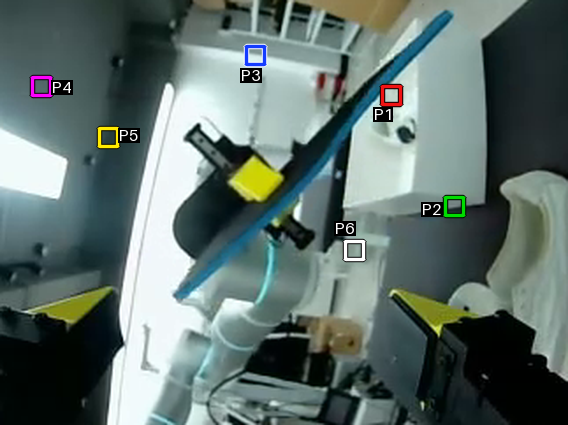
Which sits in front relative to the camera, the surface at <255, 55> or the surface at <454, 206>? the surface at <454, 206>
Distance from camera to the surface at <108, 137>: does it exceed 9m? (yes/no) no
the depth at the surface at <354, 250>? 3.67m
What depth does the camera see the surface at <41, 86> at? 2.93m
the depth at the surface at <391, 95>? 0.80m
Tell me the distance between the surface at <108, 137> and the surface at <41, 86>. 1.72m
